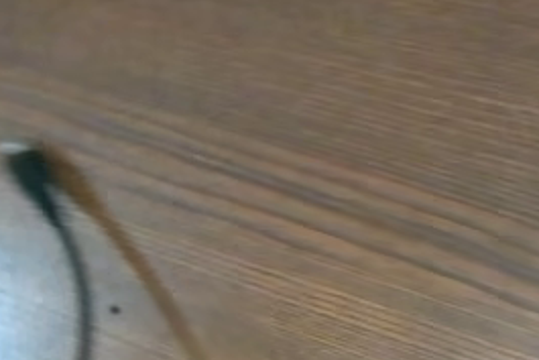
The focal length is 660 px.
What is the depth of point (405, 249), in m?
0.26
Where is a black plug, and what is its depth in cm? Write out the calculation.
Location: (27, 159)
Endpoints: (17, 141), (58, 223)
Size in pixels = √((58 − 17)² + (223 − 141)²) = 92 px
Actual size ≈ 4.4 cm
Depth = focal length × actual size / size in pixels = 660 × 4.4 / 92 = 31.6 cm
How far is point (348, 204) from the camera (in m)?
0.26
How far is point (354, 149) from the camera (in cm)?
25.9
